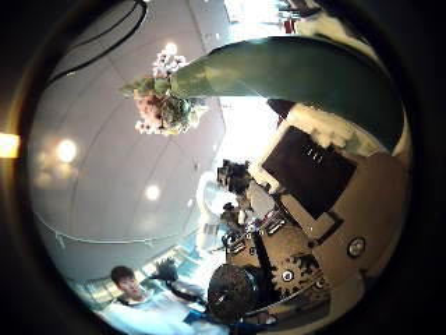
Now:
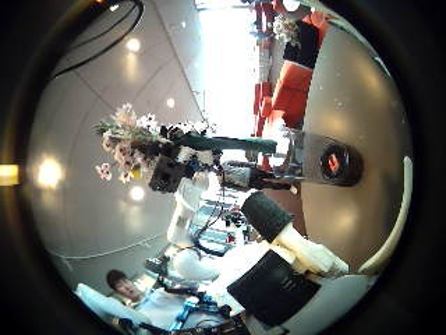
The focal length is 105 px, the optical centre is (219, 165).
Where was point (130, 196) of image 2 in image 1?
[145, 194]
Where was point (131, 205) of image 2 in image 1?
[144, 203]
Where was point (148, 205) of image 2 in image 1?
[161, 205]
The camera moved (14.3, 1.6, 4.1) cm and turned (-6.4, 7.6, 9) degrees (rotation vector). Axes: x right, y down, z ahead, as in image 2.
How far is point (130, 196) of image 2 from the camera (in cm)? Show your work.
Same point in image 1: (145, 194)
Lens distortion: too large to triangulate
Depth by eye ≈ 151.1 cm
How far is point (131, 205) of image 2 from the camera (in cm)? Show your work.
Same point in image 1: (144, 203)
Lens distortion: too large to triangulate
Depth by eye ≈ 153.2 cm
